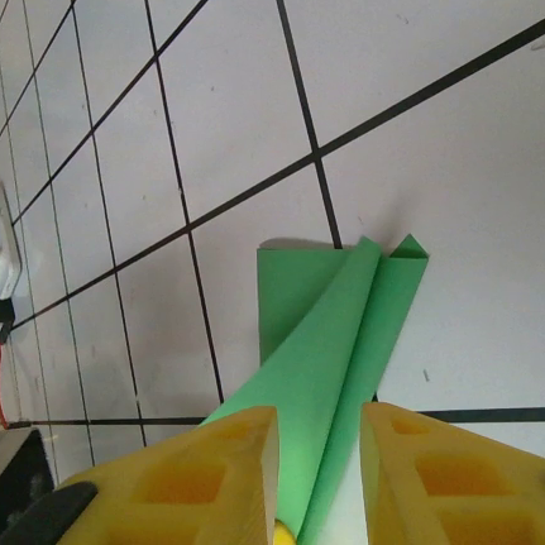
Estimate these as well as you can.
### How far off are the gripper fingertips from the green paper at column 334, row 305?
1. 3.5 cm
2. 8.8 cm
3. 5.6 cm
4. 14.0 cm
2

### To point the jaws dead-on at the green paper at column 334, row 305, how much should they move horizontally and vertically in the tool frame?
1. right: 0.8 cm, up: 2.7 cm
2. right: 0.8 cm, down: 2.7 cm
2

